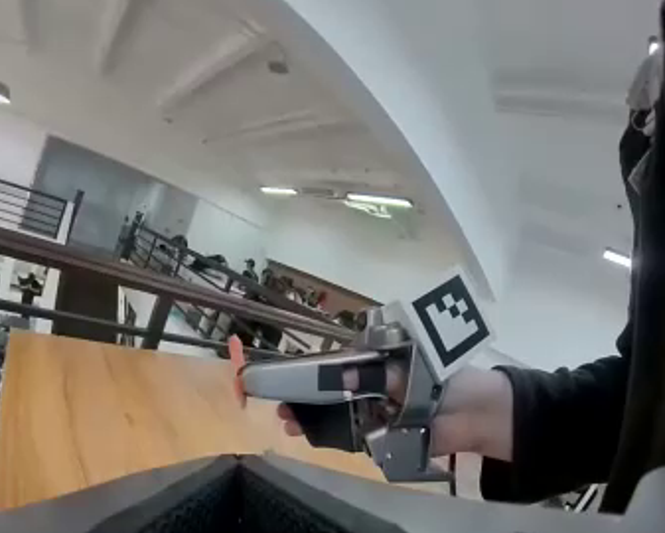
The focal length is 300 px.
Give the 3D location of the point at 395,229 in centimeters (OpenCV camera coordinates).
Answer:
(110.5, -64.0, 546.5)

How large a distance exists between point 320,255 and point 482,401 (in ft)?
19.27

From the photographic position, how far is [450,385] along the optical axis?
0.22 m

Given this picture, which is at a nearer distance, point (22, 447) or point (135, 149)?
point (22, 447)

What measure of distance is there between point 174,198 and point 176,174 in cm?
52.2

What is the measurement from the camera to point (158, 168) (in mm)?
5029

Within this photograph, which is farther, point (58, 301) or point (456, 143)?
point (58, 301)

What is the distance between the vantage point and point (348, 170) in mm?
5139

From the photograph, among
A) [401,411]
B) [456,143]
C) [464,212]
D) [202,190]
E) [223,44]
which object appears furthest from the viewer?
[202,190]

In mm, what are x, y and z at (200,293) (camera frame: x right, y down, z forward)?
(-470, 89, 1003)

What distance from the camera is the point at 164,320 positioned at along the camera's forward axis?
0.93 meters

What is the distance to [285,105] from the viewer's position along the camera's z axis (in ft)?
13.14

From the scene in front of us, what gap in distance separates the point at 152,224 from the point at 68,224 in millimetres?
1901

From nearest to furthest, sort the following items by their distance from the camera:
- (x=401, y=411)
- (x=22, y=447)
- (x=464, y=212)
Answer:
(x=401, y=411), (x=22, y=447), (x=464, y=212)

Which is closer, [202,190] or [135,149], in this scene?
[135,149]

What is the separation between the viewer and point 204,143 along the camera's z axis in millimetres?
5517

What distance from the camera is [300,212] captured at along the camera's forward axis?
6582 mm

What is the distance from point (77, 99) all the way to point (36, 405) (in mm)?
5727

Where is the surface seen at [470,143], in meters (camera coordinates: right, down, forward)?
(1.066, -0.932, 2.290)

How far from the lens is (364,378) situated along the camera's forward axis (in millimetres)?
209

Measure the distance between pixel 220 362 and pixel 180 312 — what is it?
8.439 feet

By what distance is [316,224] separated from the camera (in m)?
6.29

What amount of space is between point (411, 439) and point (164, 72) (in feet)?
17.41
